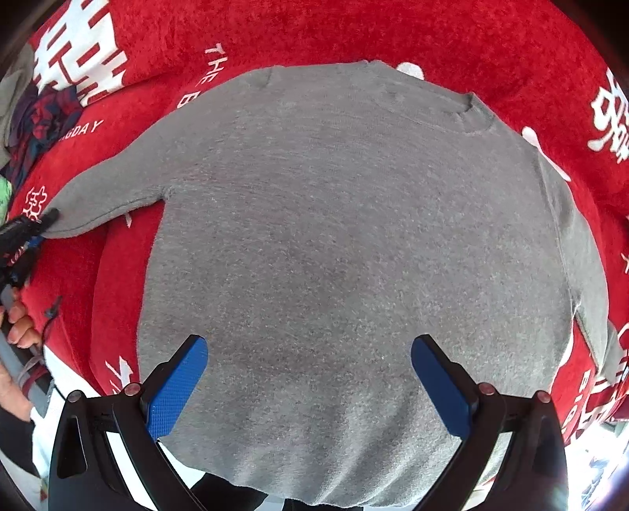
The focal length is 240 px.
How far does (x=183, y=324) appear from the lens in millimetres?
160

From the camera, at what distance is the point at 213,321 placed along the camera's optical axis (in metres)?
0.16

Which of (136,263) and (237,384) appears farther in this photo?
(136,263)

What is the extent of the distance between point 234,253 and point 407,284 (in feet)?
0.42

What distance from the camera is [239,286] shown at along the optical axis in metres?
0.17

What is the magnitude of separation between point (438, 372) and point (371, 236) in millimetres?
114

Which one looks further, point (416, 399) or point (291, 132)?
point (291, 132)

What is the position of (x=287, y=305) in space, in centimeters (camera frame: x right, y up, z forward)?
(-1.6, -2.9, 16.3)

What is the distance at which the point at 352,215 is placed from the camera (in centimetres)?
17.7

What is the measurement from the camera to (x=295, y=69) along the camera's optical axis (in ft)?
0.69

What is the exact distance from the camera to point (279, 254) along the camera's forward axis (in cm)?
17.1

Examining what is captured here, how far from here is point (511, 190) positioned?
178 mm

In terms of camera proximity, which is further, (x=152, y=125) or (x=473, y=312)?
(x=152, y=125)

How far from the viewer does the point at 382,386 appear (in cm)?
14.9

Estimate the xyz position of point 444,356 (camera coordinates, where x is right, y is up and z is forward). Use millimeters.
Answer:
(53, -37, 81)

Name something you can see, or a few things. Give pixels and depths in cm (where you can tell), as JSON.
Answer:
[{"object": "small grey sweater", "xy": [337, 251], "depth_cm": 17.1}, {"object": "dark patterned garment", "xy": [43, 117]}, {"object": "red cloth", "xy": [354, 35]}]

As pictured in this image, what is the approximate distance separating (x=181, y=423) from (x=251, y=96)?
0.31 metres

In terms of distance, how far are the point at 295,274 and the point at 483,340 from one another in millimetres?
161
